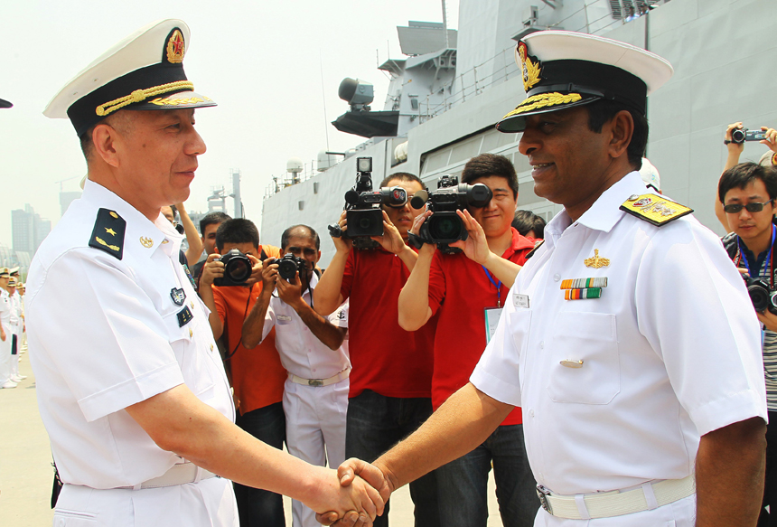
**How far apart are the red polo shirt near (465, 315) and the white uniform shirt near (625, 348) in real space, point to point?**
0.77m

**distance camera the red polo shirt near (465, 315)**
1.76m

**From the camera, how far is the white uniform shirt near (625, 348)?**
1.01m

